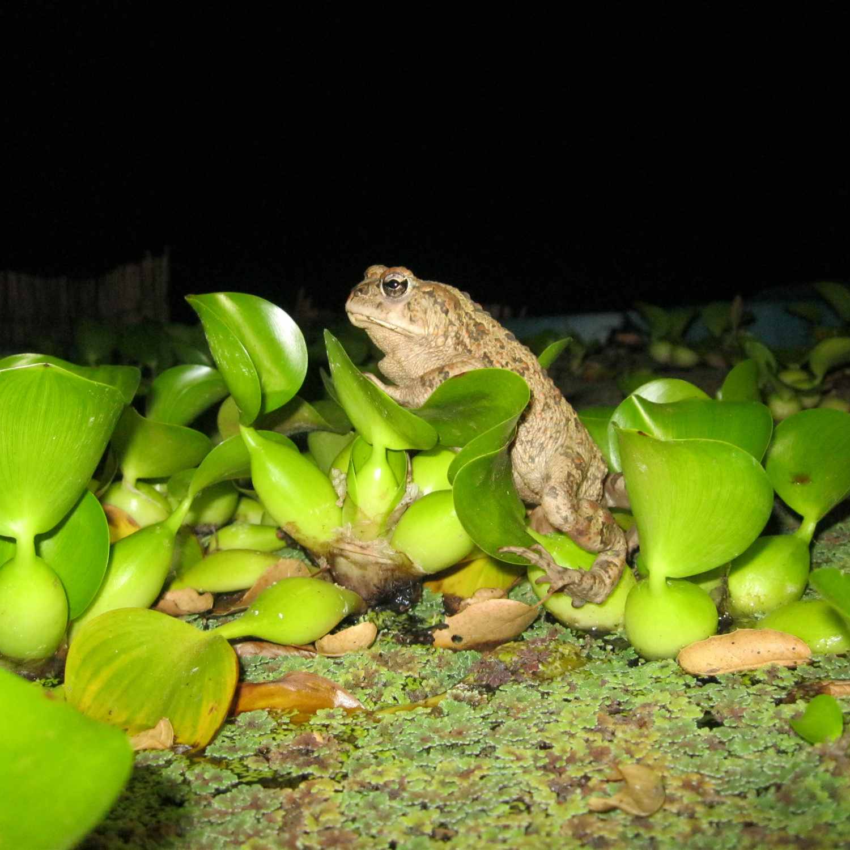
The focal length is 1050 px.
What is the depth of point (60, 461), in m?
0.170
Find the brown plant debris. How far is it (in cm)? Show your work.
Position in the image: (742, 651)
Endpoints: (676, 657), (809, 647)
Size in pixels = √((809 - 676)² + (657 - 647)²) = 133 px
Actual size ≈ 2.3 cm
Depth = focal length · actual size / size in pixels = 1050 · 2.3 / 133 = 18.2 cm
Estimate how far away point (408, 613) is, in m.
0.217
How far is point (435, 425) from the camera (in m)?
0.205
